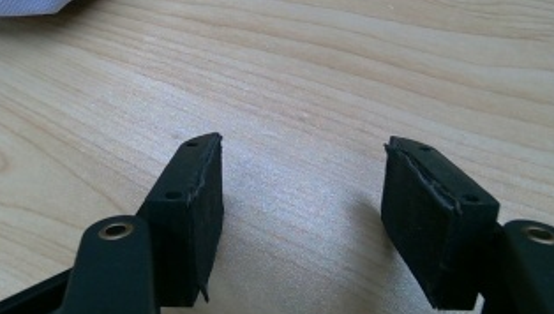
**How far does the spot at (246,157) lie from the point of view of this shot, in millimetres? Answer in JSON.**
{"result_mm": 118}

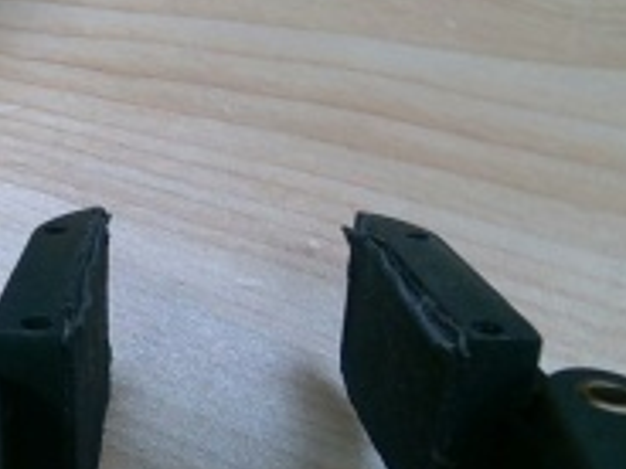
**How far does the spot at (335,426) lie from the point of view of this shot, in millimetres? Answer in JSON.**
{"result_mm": 113}

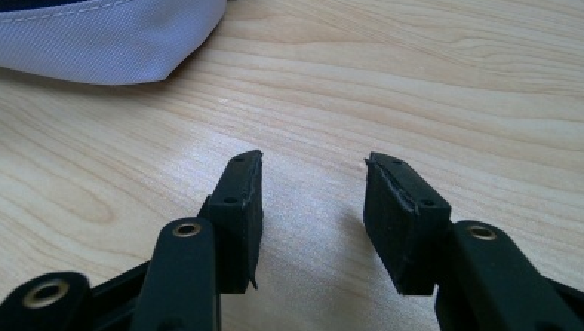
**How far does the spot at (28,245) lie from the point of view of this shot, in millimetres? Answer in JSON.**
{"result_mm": 103}

